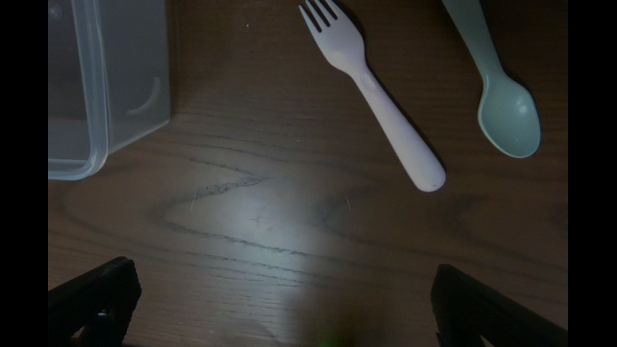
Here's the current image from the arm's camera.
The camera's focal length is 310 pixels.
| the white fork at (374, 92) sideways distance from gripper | 2.5 inches to the right |
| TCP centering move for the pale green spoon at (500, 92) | 5.5 inches to the right, 1.4 inches up |
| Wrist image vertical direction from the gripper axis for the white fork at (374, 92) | Up |
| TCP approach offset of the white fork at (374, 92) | 5.7 inches |
